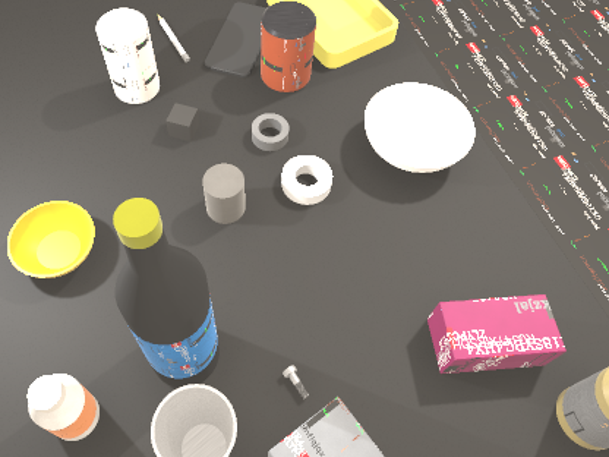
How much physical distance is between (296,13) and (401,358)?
1.493 feet

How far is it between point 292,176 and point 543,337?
33.6cm

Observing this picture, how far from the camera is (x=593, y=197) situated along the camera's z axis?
1.573m

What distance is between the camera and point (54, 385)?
0.499 meters

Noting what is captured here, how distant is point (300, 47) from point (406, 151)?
0.655 feet

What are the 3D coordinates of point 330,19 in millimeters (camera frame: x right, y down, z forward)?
(41, -335, 895)

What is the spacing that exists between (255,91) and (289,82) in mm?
54

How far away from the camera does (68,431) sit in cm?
53.5

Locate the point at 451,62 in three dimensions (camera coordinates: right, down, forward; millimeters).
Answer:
(459, -522, 1785)

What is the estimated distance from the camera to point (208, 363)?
1.909ft

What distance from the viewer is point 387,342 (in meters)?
0.651

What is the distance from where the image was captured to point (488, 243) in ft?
2.366

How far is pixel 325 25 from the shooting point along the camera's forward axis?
2.913 feet

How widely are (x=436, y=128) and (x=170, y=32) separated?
1.404 ft

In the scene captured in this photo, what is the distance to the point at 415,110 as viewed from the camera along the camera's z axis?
2.619 ft

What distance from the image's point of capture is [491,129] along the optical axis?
1.663 meters

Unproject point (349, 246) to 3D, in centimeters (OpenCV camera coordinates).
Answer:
(5.4, 2.2, 70.4)
